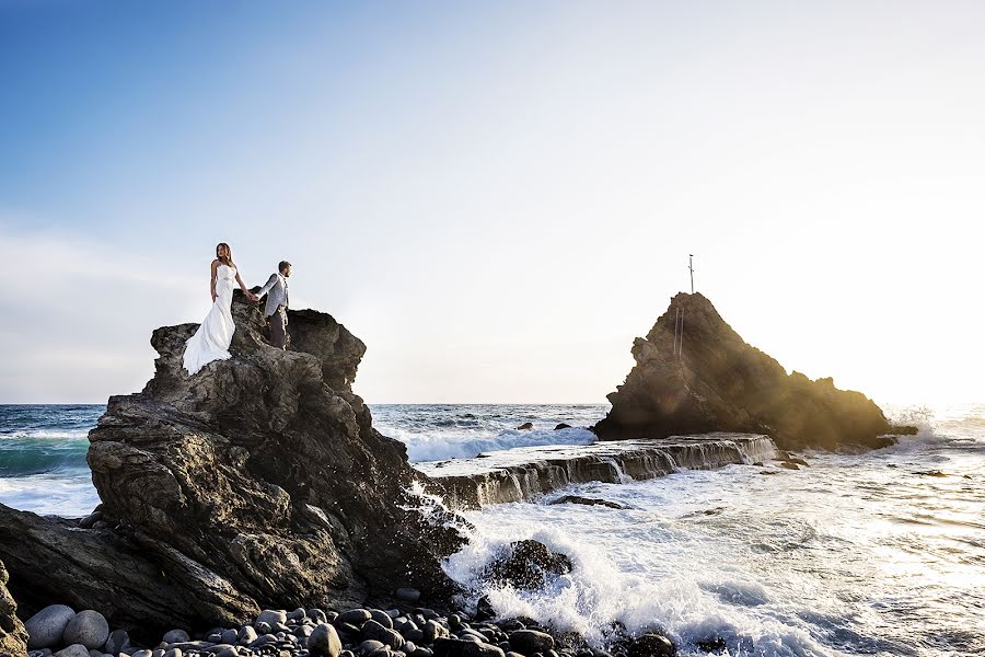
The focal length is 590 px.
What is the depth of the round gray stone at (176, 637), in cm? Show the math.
Edges: (162, 640), (190, 637)
True size ~ 30.5 cm
Apparent size = sqrt((190 - 162)**2 + (640 - 637)**2) = 28 px
Distance from the camera = focal length * true size / apparent size = 590 * 30.5 / 28 = 642.7 cm
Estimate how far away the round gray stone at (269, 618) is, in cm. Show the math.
Edges: (256, 617), (287, 619)
True size ~ 35.2 cm
Apparent size = sqrt((287 - 256)**2 + (619 - 617)**2) = 31 px
Distance from the camera = focal length * true size / apparent size = 590 * 35.2 / 31 = 669.9 cm
